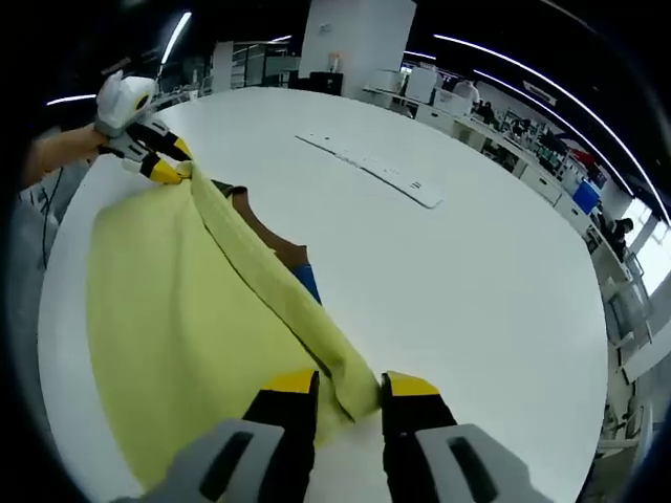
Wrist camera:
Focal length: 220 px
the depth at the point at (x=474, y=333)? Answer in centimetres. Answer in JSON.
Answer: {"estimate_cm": 16.3}
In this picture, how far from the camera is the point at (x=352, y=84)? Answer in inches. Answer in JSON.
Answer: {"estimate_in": 73.0}
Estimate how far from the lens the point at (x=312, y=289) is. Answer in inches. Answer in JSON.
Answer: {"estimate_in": 6.3}
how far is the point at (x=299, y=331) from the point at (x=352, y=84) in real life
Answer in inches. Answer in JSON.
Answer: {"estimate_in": 107.7}
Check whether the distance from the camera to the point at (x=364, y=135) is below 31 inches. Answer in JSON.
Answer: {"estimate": true}
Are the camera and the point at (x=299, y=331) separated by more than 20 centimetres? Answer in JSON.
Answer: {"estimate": false}
